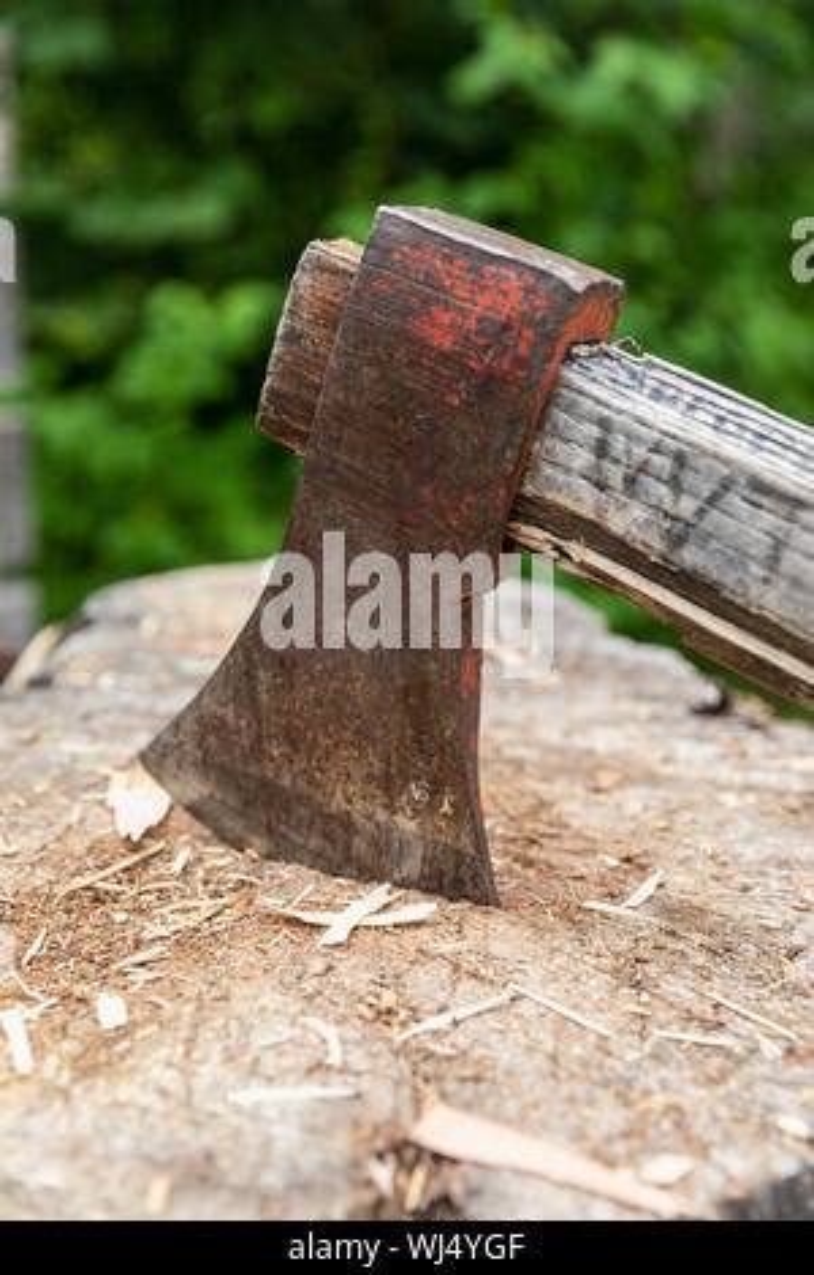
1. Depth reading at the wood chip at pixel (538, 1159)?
42 centimetres
